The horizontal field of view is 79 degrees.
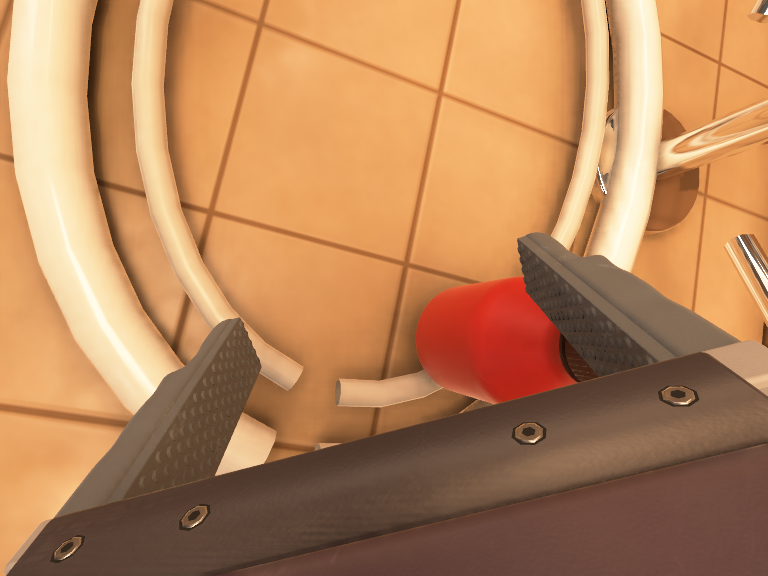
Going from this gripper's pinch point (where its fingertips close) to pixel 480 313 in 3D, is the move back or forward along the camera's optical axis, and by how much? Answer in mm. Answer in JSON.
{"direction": "forward", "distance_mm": 32}

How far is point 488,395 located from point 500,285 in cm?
5.2

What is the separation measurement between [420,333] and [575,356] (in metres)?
0.112

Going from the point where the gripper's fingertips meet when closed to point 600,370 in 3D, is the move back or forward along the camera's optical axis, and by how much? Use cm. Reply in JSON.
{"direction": "back", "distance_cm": 6.4}

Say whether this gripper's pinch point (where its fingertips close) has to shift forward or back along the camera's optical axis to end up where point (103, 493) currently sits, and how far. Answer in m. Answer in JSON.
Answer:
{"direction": "back", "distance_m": 0.086}

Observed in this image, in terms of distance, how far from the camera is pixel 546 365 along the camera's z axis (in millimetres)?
196

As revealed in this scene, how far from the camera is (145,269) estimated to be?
10.77 inches

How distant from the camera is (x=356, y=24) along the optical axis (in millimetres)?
326

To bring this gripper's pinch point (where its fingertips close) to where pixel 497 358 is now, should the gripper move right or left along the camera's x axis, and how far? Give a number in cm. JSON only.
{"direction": "right", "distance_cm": 5.1}

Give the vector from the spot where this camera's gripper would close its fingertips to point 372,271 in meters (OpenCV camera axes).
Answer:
(-0.008, -0.018, 0.130)

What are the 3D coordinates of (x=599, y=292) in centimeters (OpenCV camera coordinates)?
(5.4, 0.1, 11.8)

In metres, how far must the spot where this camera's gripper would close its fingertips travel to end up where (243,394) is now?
0.062

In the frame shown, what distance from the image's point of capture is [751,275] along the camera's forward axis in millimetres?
276

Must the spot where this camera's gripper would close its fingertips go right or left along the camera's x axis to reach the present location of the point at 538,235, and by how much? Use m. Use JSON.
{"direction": "right", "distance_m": 0.056}

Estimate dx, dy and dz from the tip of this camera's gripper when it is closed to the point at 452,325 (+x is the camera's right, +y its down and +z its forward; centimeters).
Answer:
(3.5, 1.2, 5.2)

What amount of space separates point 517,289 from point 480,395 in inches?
2.22

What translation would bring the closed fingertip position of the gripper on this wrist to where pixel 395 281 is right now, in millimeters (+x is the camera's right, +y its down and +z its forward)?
(8, -11, 134)

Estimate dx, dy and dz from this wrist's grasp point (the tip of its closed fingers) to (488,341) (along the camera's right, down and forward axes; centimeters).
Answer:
(4.7, 1.7, 2.6)

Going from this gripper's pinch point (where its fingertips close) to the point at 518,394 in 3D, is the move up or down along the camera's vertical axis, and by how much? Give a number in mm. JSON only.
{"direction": "down", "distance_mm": 41}

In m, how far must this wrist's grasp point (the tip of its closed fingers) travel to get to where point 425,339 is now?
0.088
